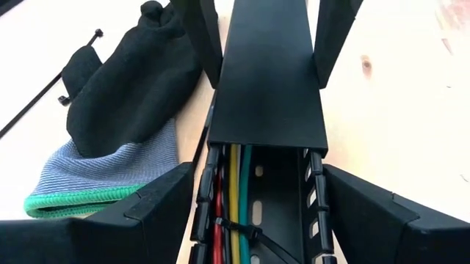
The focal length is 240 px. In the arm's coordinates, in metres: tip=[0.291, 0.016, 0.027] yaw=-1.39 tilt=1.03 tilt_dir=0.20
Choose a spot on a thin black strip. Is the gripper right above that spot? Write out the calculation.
Thin black strip: pixel (246, 235)
Where the gripper would land: (258, 192)
Error right in the image ≈ -0.006 m
Error up in the image ≈ -0.022 m
Image right, in the arm's axes = (cos(yaw), sin(yaw)) = (cos(-1.39), sin(-1.39)) = (0.180, -0.984)
Image up, in the arm's axes = (-sin(yaw), cos(yaw)) = (0.984, 0.180)
Move = error right × image right + error up × image up = -0.006 × (0.180, -0.984) + (-0.022) × (0.984, 0.180) = (-0.023, 0.002) m
Target = tip + move = (0.291, 0.016) + (-0.023, 0.002) = (0.268, 0.018) m
Length of the move = √((-0.023)² + 0.002²) = 0.023 m
Lined up (within 0.02 m)? 0.023 ≥ 0.02, so no
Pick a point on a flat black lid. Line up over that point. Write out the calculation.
Flat black lid: pixel (268, 81)
Where the gripper would land: (258, 192)
Error right in the image ≈ 0.007 m
Error up in the image ≈ 0.041 m
Image right, in the arm's axes = (cos(yaw), sin(yaw)) = (cos(-1.39), sin(-1.39)) = (0.180, -0.984)
Image up, in the arm's axes = (-sin(yaw), cos(yaw)) = (0.984, 0.180)
Move = error right × image right + error up × image up = 0.007 × (0.180, -0.984) + 0.041 × (0.984, 0.180) = (0.042, 0.000) m
Target = tip + move = (0.291, 0.016) + (0.042, 0.000) = (0.333, 0.016) m
Length of the move = √(0.042² + 0.000²) = 0.042 m
Lined up already (within 0.02 m)? 0.042 ≥ 0.02, so no
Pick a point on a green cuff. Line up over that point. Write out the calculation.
Green cuff: pixel (81, 197)
Where the gripper would land: (258, 192)
Error right in the image ≈ -0.087 m
Error up in the image ≈ -0.004 m
Image right, in the arm's axes = (cos(yaw), sin(yaw)) = (cos(-1.39), sin(-1.39)) = (0.180, -0.984)
Image up, in the arm's axes = (-sin(yaw), cos(yaw)) = (0.984, 0.180)
Move = error right × image right + error up × image up = -0.087 × (0.180, -0.984) + (-0.004) × (0.984, 0.180) = (-0.020, 0.085) m
Target = tip + move = (0.291, 0.016) + (-0.020, 0.085) = (0.271, 0.101) m
Length of the move = √((-0.020)² + 0.085²) = 0.087 m
Lined up already (within 0.02 m)? 0.087 ≥ 0.02, so no
